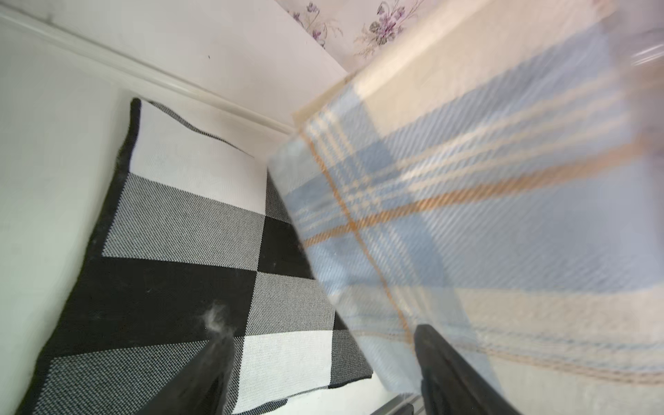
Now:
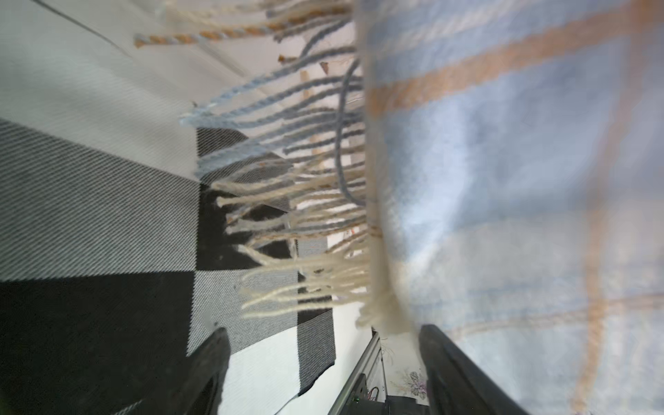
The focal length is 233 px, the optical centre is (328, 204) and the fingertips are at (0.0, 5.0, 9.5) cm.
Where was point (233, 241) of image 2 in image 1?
[284, 256]
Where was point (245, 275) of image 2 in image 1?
[291, 280]
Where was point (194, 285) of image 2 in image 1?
[255, 280]
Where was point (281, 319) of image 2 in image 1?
[318, 320]
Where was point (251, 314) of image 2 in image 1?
[294, 309]
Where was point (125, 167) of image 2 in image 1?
[224, 207]
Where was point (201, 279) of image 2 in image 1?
[260, 277]
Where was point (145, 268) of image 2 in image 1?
[229, 265]
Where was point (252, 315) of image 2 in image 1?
[294, 311]
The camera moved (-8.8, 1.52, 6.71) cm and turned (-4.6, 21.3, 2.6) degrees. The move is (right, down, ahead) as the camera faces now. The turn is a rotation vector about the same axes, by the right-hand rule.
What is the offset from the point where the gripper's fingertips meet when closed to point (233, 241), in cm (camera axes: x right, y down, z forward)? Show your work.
Same point in image 1: (284, 256)
Lens distortion: small
With the camera's turn undone = (284, 256) rotated by (4.6, -21.3, -2.6) degrees = (187, 247)
Disparity in x = 187 - 233 = -46 px
Pixels from centre = 187 - 328 = -141 px
Depth = (focal length * move right - pixels from centre * move ahead) / disparity = (233 * (-8.8) - (-141) * 6.71) / (-46) = (-2050.4 - (-946.11)) / (-46) = -1104.29 / (-46) = 24.0 cm
Right of the camera: about -9.8 cm
Down from the camera: about 3.6 cm
Offset = (right, down, depth) - fingertips = (-9.8, 3.6, 24.0) - (0.0, 5.0, 9.5) = (-9.8, -1.4, 14.5) cm
Would the fingertips close on that exact spot? no
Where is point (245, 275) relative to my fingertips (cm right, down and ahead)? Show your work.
Same point in image 1: (291, 280)
Lens distortion: small
With the camera's turn undone = (291, 280) rotated by (4.6, -21.3, -2.6) degrees = (198, 272)
Disparity in x = 198 - 245 = -47 px
Pixels from centre = 198 - 328 = -130 px
Depth = (focal length * move right - pixels from centre * move ahead) / disparity = (233 * (-8.8) - (-130) * 6.71) / (-47) = (-2050.4 - (-872.3)) / (-47) = -1178.1 / (-47) = 25.1 cm
Right of the camera: about -8.9 cm
Down from the camera: about 7.2 cm
Offset = (right, down, depth) - fingertips = (-8.9, 7.2, 25.1) - (0.0, 5.0, 9.5) = (-8.9, 2.2, 15.6) cm
Would the fingertips close on that exact spot? no
